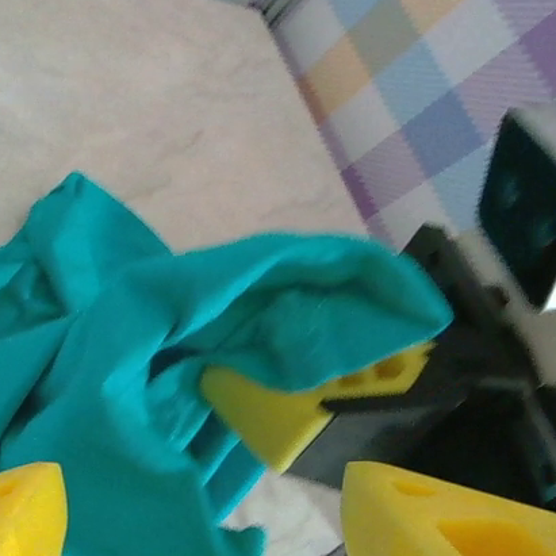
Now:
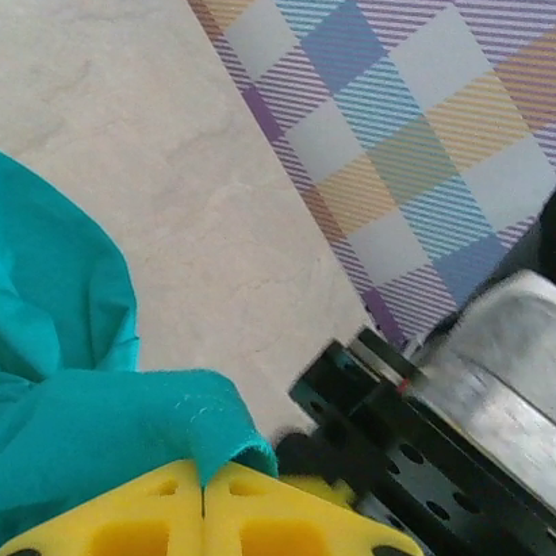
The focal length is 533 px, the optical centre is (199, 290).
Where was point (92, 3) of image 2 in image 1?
[211, 84]
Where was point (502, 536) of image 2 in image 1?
moved
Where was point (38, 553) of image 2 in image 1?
on the gripper
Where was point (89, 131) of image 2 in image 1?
[191, 189]
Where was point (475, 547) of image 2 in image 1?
moved
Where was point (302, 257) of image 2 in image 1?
hidden
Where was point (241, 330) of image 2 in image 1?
hidden
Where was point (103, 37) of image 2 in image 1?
[216, 112]
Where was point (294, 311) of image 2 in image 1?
hidden
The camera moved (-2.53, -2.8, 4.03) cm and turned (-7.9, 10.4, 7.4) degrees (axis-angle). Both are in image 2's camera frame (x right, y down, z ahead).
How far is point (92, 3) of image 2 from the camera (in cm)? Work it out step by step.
Same point in image 1: (211, 84)
Lens distortion: small
With the camera's turn undone = (211, 84) rotated by (7.9, -10.4, -7.4) degrees = (77, -4)
Disparity in x = 77 - 92 = -15 px
Pixels from centre = 77 - 199 = -122 px
Depth = (focal length · move right - pixels from centre · move ahead) / disparity = (533 · (-2.53) - (-122) · 4.03) / (-15) = (-1348.49 - (-491.66)) / (-15) = -856.83 / (-15) = 57.1 cm
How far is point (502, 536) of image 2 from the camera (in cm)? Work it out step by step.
Same point in image 1: it moved, so can't triangulate
Estimated depth ≈ 12.1 cm
